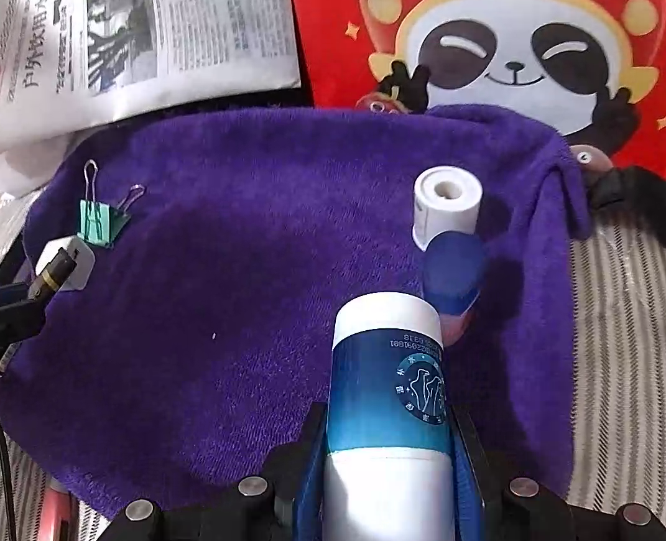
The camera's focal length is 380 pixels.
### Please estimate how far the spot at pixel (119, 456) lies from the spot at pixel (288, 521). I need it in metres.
About 0.118 m.

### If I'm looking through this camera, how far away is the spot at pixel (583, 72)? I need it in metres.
About 0.137 m.

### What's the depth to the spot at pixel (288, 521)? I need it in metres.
About 0.066 m.

